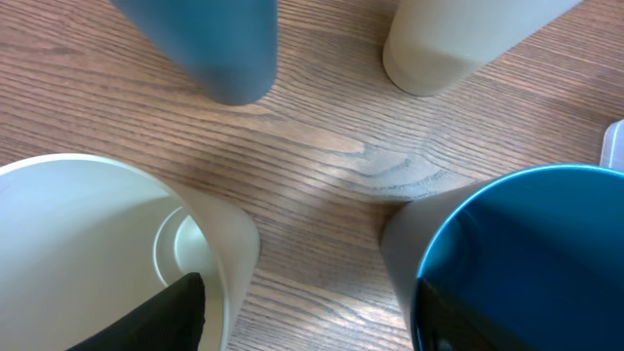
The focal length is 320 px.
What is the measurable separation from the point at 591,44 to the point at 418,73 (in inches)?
7.25

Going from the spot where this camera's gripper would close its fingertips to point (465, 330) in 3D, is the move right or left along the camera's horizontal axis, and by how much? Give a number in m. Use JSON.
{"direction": "right", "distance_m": 0.033}

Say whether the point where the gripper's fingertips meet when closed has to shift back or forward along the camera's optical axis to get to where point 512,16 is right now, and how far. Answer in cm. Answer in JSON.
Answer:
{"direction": "forward", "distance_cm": 4.7}

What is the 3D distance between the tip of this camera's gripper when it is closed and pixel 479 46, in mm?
161

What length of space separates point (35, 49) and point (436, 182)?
35.6 centimetres

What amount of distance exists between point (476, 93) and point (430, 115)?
0.05 metres

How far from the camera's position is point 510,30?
0.509ft

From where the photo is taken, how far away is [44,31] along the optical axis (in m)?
0.27

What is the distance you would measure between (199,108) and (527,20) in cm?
22.8

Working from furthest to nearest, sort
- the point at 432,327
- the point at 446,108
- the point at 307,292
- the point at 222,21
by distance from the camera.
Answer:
the point at 446,108 → the point at 307,292 → the point at 222,21 → the point at 432,327

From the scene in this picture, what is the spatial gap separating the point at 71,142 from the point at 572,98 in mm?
428

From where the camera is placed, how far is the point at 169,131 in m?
0.26

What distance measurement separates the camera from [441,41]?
18.3 centimetres

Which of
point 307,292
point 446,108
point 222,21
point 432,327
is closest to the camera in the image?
point 432,327

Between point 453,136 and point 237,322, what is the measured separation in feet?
0.76

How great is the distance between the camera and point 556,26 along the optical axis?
0.28m

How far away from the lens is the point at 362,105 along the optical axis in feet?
0.88

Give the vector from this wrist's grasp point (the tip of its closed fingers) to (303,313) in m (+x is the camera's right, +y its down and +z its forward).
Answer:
(-0.007, 0.073, 0.152)

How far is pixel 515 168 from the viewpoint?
26.6 cm

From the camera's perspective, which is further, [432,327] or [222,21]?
[222,21]

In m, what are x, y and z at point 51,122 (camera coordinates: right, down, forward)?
(-0.217, -0.045, 0.259)

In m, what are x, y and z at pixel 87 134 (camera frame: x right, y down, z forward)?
(-0.186, -0.035, 0.259)

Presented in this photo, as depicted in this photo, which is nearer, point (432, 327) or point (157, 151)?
point (432, 327)

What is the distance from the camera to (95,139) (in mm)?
258

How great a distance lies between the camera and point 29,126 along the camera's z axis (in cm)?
25.8

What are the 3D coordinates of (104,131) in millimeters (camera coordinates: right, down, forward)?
(-172, -38, 259)

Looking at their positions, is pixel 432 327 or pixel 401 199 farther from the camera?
pixel 401 199
